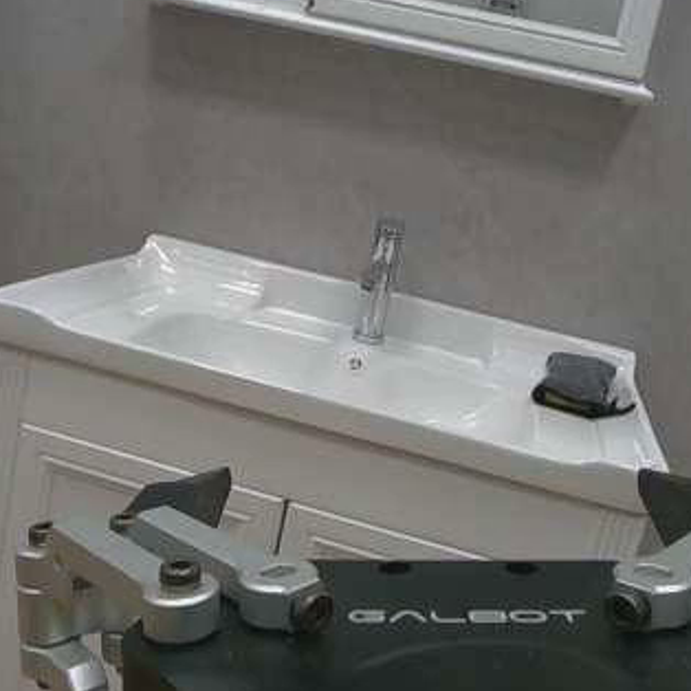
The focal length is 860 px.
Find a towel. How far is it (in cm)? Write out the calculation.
Pixel: (584, 384)
Edges: (543, 373), (634, 399)
Size in the image = sqrt((634 - 543)^2 + (399 - 373)^2) = 95 px
Actual size: about 12.8 cm
Depth = focal length * actual size / size in the image = 860 * 12.8 / 95 = 115.9 cm
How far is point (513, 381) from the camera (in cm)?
128.2
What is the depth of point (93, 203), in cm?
144.6
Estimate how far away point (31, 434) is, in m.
1.007
